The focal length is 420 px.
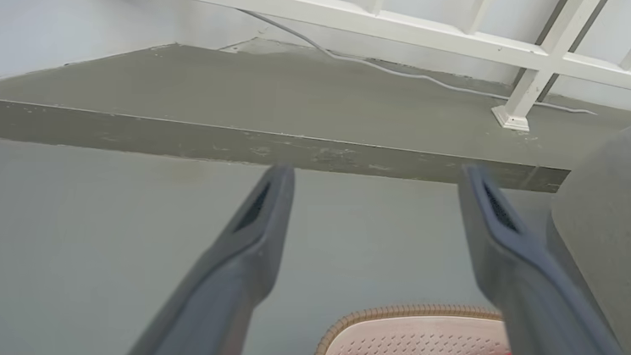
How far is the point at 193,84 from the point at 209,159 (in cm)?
14.4

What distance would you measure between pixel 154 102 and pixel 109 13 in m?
0.171

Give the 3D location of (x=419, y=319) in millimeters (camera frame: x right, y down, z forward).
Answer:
(113, 154, 447)

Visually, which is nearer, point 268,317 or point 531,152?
point 268,317

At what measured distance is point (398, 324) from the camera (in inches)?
17.52

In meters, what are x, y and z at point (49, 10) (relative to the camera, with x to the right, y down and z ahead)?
(-0.393, -0.248, 0.634)

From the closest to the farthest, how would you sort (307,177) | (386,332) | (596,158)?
(386,332), (596,158), (307,177)

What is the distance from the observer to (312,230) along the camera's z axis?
2.174 feet

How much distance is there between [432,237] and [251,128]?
1.169 feet

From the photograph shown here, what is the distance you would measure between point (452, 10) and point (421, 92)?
0.193m

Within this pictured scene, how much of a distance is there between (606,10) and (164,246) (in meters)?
1.058

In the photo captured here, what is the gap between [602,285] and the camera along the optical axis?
52.9 centimetres

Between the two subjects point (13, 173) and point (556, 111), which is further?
point (556, 111)

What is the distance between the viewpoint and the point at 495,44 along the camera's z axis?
29.08 inches

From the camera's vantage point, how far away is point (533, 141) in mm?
857

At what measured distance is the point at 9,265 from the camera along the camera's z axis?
53.9 cm

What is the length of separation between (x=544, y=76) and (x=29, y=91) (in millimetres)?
914

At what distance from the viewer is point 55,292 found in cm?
52.8

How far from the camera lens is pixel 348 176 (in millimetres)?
763

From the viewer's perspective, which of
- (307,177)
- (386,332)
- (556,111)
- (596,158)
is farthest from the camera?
(556,111)

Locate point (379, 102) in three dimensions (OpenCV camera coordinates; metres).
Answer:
(0.133, -0.156, 0.840)

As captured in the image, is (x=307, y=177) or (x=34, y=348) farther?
(x=307, y=177)

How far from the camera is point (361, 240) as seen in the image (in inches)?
26.29
